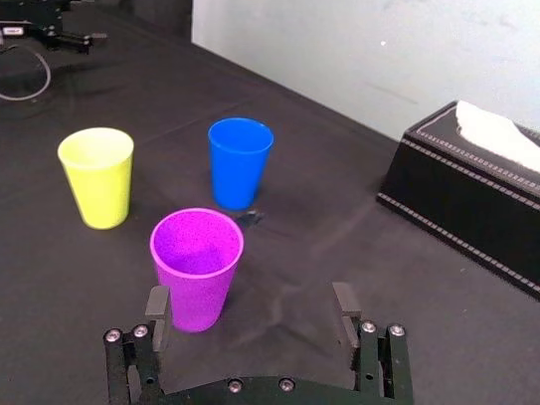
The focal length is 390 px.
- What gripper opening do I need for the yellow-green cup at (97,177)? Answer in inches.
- approximately 2.1 inches
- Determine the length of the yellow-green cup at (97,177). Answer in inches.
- approximately 3.8 inches
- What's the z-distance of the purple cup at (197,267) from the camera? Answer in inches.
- approximately 12.8 inches
